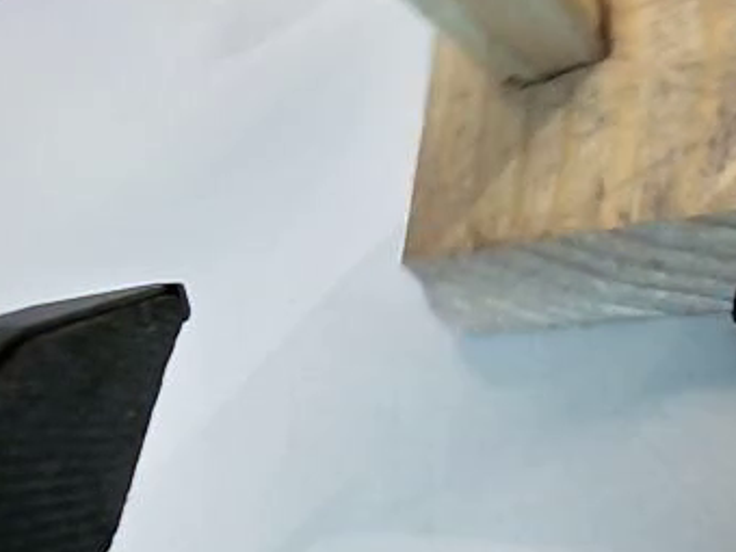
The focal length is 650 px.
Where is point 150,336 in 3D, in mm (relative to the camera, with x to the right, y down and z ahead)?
(-28, 8, 89)

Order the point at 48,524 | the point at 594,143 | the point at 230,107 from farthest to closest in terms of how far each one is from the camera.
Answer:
the point at 230,107 → the point at 594,143 → the point at 48,524

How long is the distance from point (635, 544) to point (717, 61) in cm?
6.6

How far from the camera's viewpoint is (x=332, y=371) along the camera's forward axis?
0.122m

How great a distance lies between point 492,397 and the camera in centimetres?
10.2

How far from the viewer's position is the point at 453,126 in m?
0.099

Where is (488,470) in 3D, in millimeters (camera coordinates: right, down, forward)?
(18, 29, 96)

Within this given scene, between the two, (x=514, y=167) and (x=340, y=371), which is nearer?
(x=514, y=167)

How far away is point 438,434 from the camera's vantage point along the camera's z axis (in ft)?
0.339

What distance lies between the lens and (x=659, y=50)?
0.299 feet

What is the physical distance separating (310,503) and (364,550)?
1.3 cm

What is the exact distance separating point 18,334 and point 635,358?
77 mm

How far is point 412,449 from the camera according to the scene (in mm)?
104

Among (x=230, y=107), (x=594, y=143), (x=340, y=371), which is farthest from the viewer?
(x=230, y=107)

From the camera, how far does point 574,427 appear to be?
92 millimetres

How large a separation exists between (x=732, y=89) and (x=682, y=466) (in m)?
0.050

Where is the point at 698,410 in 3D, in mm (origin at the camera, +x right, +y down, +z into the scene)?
(45, 18, 84)

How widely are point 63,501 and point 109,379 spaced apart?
0.014 m

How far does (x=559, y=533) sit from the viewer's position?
86mm

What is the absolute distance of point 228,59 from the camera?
21.2 centimetres

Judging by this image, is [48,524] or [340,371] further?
[340,371]

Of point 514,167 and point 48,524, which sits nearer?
point 48,524

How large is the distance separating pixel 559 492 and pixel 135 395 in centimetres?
5.7
